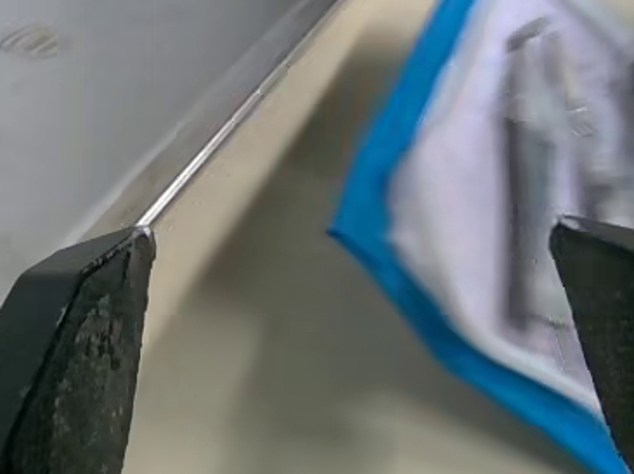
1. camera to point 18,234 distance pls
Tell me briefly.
174 millimetres from the camera.
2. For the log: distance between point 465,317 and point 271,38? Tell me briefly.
About 134 millimetres.
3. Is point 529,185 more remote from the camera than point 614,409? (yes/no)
Yes.
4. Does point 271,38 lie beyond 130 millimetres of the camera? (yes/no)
Yes.
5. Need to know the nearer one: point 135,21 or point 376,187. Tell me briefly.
Should be point 376,187.
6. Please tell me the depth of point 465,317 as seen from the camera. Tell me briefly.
Around 126 millimetres.
